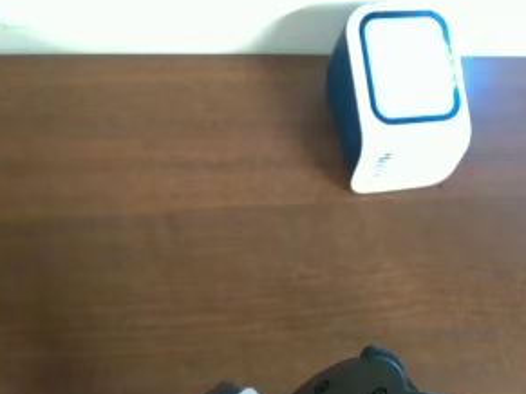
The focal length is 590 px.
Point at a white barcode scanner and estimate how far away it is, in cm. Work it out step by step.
Pixel: (396, 94)
Opposite edges: (381, 4), (411, 186)
Apparent size = √((411 − 381)² + (186 − 4)²) = 184 px
Physical size ≈ 14.3 cm
Depth = focal length × physical size / apparent size = 590 × 14.3 / 184 = 45.9 cm
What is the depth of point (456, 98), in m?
0.450
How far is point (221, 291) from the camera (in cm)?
43.0
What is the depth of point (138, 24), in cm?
48.1
